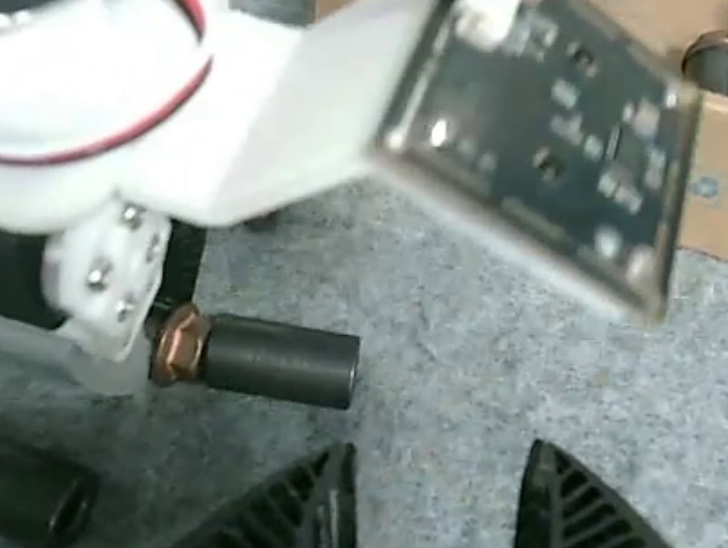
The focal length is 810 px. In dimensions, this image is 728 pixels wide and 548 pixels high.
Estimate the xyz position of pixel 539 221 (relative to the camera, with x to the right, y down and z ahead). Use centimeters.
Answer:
(1.9, -0.6, 8.8)

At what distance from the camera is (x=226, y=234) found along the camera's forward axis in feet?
0.73

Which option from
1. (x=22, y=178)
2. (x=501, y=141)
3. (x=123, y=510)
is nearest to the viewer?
(x=501, y=141)

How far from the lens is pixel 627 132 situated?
9.7 centimetres

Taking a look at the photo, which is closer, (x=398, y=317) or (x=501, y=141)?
(x=501, y=141)

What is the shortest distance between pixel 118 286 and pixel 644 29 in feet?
0.77

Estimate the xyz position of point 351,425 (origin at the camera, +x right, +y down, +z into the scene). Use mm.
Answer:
(-3, 36, 193)

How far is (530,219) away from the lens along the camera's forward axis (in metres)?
0.09

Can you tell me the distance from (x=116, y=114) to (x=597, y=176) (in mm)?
62

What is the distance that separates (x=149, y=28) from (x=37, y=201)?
0.091ft

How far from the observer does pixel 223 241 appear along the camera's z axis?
221 mm

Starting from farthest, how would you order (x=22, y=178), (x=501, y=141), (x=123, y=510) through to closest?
(x=123, y=510), (x=22, y=178), (x=501, y=141)

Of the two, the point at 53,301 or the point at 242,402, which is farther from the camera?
the point at 242,402

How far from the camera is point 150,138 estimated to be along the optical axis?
0.374 feet

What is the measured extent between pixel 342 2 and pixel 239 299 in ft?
0.26

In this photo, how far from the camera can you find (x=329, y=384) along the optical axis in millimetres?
187

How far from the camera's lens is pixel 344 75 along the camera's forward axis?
10.2 cm

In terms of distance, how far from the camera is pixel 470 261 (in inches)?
8.91

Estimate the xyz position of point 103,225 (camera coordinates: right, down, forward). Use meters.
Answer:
(-0.038, -0.007, 0.123)

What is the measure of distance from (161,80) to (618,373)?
0.475ft

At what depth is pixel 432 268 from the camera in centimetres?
22.4

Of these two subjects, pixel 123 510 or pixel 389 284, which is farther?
pixel 389 284
